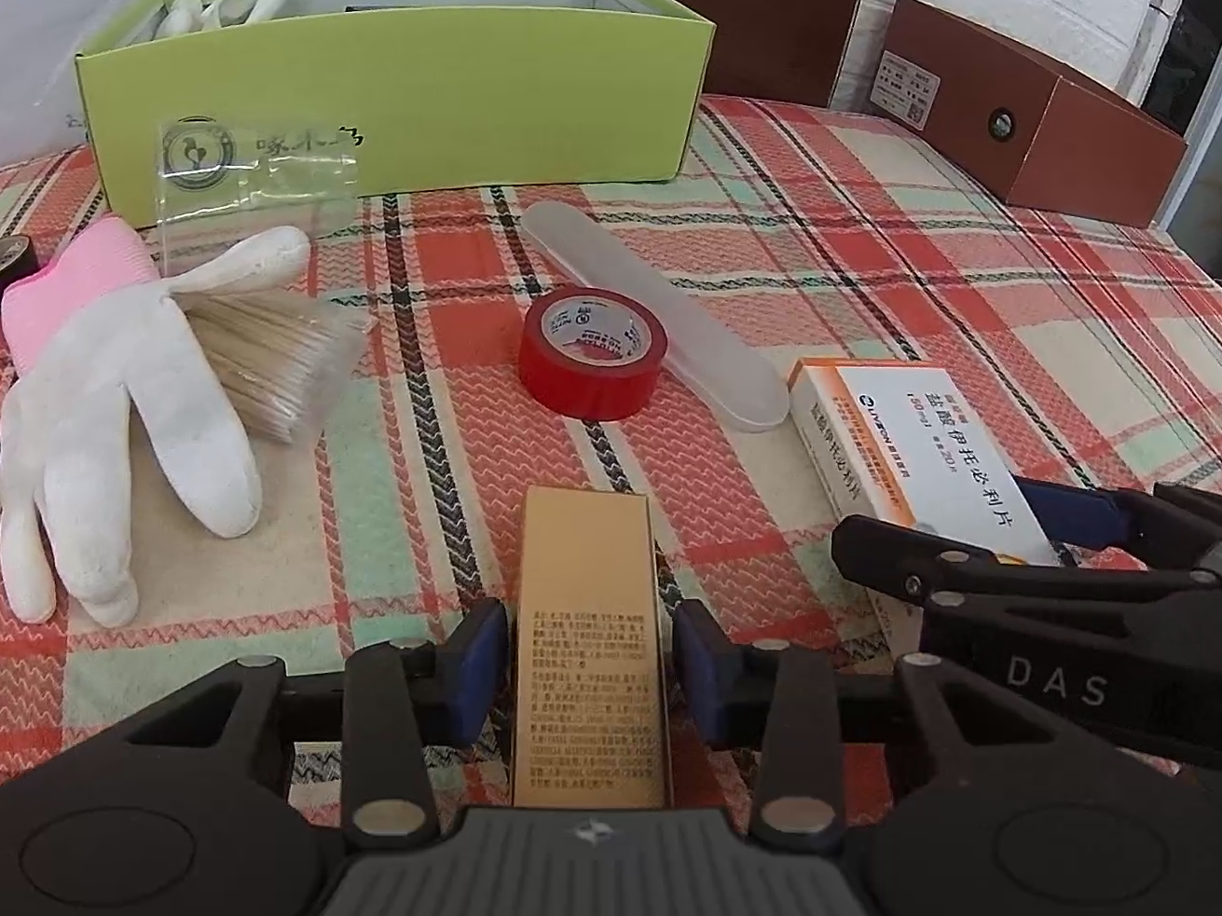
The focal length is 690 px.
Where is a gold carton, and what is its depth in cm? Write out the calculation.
Location: (590, 647)
Edges: (517, 646), (659, 647)
Apparent size = √((659 − 517)² + (647 − 646)²) = 142 px
Actual size ≈ 2.9 cm
Depth = focal length × actual size ÷ apparent size = 690 × 2.9 ÷ 142 = 14.1 cm
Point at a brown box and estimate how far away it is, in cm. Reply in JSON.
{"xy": [1031, 116], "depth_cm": 37.3}
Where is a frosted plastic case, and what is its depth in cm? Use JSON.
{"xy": [707, 354], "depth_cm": 24.7}
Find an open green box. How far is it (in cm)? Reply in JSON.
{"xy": [397, 88], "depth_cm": 25.3}
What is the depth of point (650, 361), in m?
0.22
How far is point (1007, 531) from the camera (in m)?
0.19
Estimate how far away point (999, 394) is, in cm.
27.2
